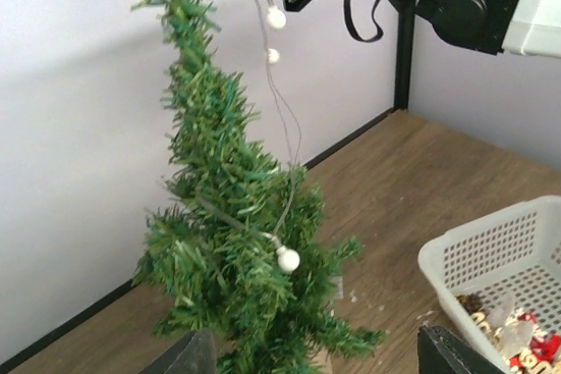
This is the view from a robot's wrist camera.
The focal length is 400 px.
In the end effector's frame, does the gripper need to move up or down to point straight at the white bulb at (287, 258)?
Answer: To aim directly at the white bulb at (287, 258), the end effector must shift, in its own frame, down.
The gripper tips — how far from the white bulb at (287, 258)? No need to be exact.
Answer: The fingertips are 19cm from the white bulb at (287, 258).
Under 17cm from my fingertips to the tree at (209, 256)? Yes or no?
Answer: no
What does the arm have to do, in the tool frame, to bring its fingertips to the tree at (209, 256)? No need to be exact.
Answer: The TCP reaches the tree at (209, 256) after a tool-frame translation of 8cm to the left, 9cm down and 19cm forward.
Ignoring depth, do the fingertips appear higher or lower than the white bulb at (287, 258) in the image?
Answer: The fingertips are lower in the image.
